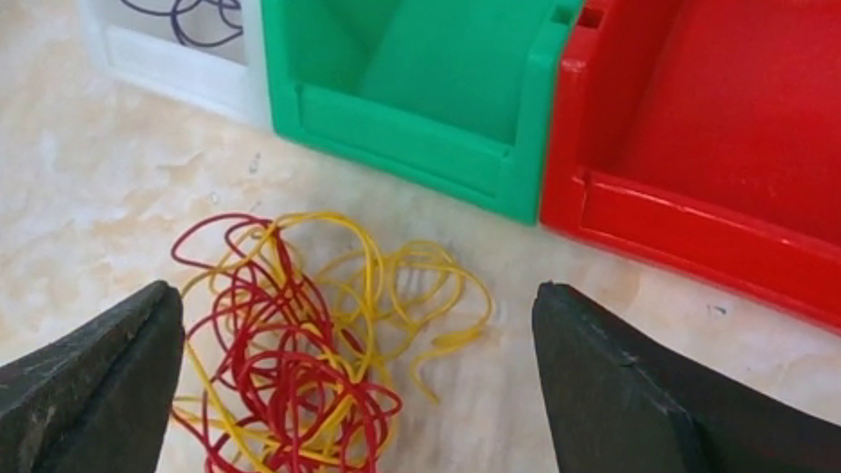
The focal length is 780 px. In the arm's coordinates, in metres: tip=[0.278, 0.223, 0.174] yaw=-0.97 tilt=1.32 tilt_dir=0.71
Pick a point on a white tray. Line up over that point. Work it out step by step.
White tray: pixel (209, 76)
Where the gripper would land: (532, 416)
Gap right in the image ~ -0.122 m
Gap up in the image ~ 0.144 m
Image right, in the arm's axes = (cos(yaw), sin(yaw)) = (cos(-0.97), sin(-0.97)) = (0.565, -0.825)
Image up, in the arm's axes = (-sin(yaw), cos(yaw)) = (0.825, 0.565)
Move = gap right * image right + gap up * image up = -0.122 * (0.565, -0.825) + 0.144 * (0.825, 0.565) = (0.050, 0.182) m
New position = tip + move = (0.278, 0.223) + (0.050, 0.182) = (0.328, 0.405) m
Distance to move = sqrt(0.050**2 + 0.182**2) = 0.189 m
Lined up before the move (within 0.02 m)? 0.189 >= 0.02, so no
